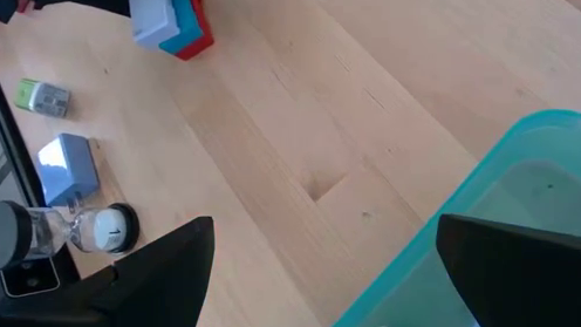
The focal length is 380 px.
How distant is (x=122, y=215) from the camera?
32.7cm

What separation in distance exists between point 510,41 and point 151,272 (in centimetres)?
23.0

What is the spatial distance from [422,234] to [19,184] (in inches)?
16.40

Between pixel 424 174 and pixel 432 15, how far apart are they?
10.0 centimetres

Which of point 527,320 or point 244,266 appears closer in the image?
point 527,320

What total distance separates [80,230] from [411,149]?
268mm

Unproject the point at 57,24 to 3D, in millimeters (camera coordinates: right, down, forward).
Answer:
(-261, -156, 429)

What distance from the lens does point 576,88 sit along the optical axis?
20.0 centimetres

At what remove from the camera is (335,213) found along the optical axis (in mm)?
252

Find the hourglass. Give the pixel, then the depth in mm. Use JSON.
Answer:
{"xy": [63, 231], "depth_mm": 288}

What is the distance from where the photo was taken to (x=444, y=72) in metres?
0.232

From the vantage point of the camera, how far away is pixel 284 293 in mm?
262

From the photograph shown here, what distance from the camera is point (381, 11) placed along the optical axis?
256 mm

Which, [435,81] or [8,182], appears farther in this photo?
[8,182]

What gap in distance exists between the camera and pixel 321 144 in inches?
10.38

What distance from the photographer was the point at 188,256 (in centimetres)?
8.7

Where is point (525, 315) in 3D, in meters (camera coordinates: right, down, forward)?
(0.045, 0.029, 0.072)

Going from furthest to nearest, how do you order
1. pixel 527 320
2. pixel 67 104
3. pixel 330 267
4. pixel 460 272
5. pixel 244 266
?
pixel 67 104
pixel 244 266
pixel 330 267
pixel 460 272
pixel 527 320
